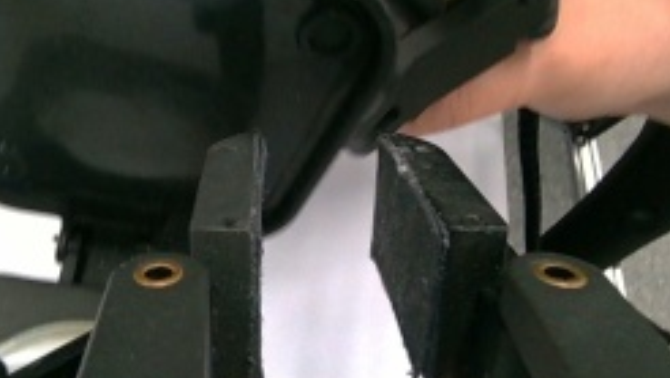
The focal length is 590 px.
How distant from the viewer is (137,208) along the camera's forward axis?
0.365 feet

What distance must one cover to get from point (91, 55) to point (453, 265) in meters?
0.065

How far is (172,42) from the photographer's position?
0.092 metres

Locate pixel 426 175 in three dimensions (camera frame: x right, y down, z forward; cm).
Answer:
(1.4, -0.2, 9.3)

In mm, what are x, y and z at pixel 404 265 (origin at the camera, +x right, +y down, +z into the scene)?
(10, 12, 94)

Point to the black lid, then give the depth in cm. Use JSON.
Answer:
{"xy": [134, 53], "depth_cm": 9.3}

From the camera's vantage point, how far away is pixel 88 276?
128mm

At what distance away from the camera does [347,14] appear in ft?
0.298

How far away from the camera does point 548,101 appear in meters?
0.199

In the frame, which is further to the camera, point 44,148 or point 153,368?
point 44,148

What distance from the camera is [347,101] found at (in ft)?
0.338

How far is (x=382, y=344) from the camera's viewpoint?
0.812ft

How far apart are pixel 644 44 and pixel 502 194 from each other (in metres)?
0.128

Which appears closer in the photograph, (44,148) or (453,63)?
(44,148)

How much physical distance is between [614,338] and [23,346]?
108 mm

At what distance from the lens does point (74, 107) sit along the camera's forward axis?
10.0cm

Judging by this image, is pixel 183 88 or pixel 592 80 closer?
pixel 183 88
